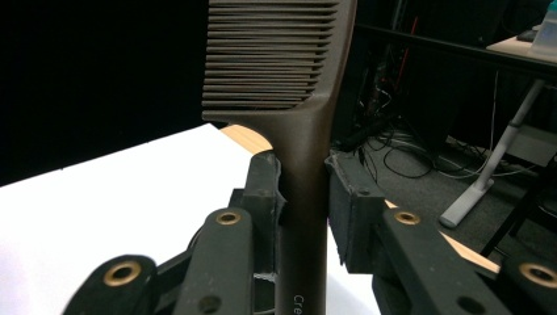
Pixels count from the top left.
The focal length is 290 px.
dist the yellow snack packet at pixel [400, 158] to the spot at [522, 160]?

I can't see the yellow snack packet here.

Find the dark brown comb and give the pixel.

[298, 110]

